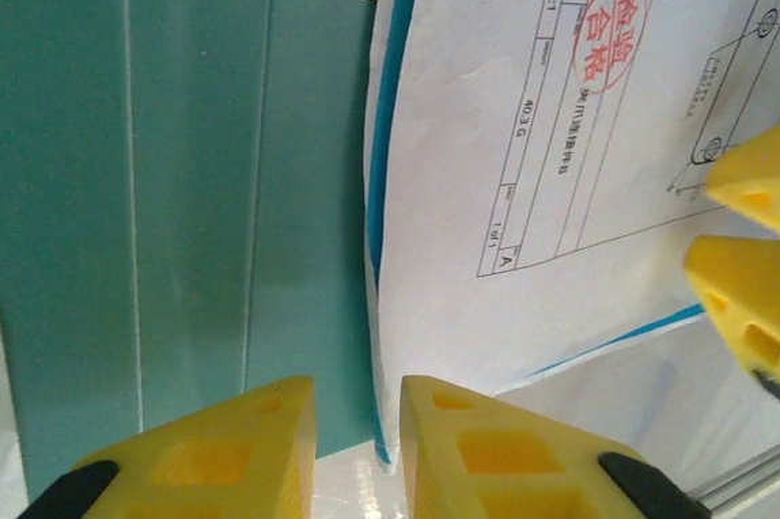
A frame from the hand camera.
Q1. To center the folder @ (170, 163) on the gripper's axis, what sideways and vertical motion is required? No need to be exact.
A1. It's 0.03 m to the left and 0.04 m up.

